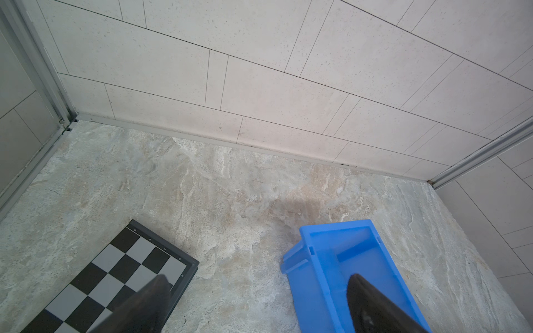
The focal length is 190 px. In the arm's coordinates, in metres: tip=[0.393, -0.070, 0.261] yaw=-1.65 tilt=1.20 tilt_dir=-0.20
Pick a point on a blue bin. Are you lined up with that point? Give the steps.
Blue bin: pixel (337, 250)
Where the gripper would land if it went straight down: (211, 320)
Error right in the picture: about 0.228 m
Error up in the picture: about 0.109 m
Picture right, in the arm's axes = (cos(yaw), sin(yaw)) = (cos(-1.65), sin(-1.65)) = (-0.079, -0.997)
Picture up, in the arm's axes = (-sin(yaw), cos(yaw)) = (0.997, -0.079)
Move = error right * picture right + error up * picture up = 0.228 * (-0.079, -0.997) + 0.109 * (0.997, -0.079) = (0.091, -0.236) m
Target = tip + move = (0.393, -0.070) + (0.091, -0.236) = (0.484, -0.306) m
Length of the move = sqrt(0.091^2 + (-0.236)^2) = 0.253 m
Lined up (within 0.02 m)? 0.253 >= 0.02, so no
